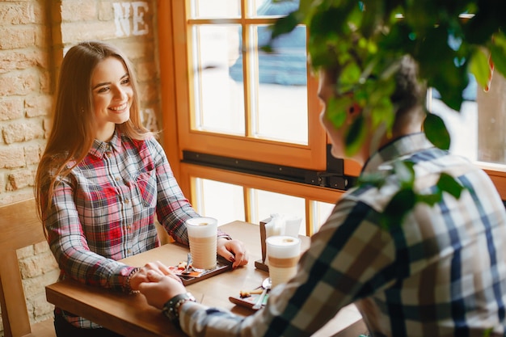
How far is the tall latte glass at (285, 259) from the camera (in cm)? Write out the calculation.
Edges: (274, 236), (274, 288)
True span ≈ 12.8 cm
Apparent span = 288 − 236 = 52 px
Focal length ≈ 680 px
Distance = focal length × true span / apparent span = 680 × 12.8 / 52 = 167.4 cm
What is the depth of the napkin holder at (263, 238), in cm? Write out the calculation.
Edges: (263, 220), (261, 270)
True span ≈ 13.9 cm
Apparent span = √((263 − 261)² + (270 − 220)²) = 50 px
Distance = focal length × true span / apparent span = 680 × 13.9 / 50 = 189.0 cm
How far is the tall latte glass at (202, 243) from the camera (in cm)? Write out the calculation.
Edges: (201, 216), (204, 269)
True span ≈ 14.4 cm
Apparent span = √((204 − 201)² + (269 − 216)²) = 53 px
Distance = focal length × true span / apparent span = 680 × 14.4 / 53 = 184.8 cm
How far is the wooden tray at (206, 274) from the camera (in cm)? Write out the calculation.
Edges: (180, 279), (229, 261)
True span ≈ 14.0 cm
Apparent span = √((229 − 180)² + (279 − 261)²) = 52 px
Distance = focal length × true span / apparent span = 680 × 14.0 / 52 = 183.1 cm
